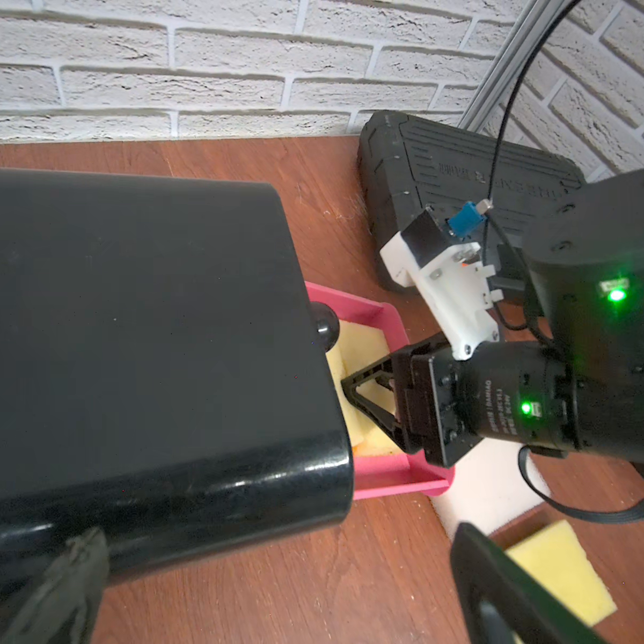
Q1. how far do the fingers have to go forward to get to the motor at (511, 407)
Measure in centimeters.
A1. 10.7

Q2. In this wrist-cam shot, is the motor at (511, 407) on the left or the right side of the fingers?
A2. right

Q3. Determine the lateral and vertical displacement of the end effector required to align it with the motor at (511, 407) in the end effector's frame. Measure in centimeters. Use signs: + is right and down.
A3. (13.3, 4.3)

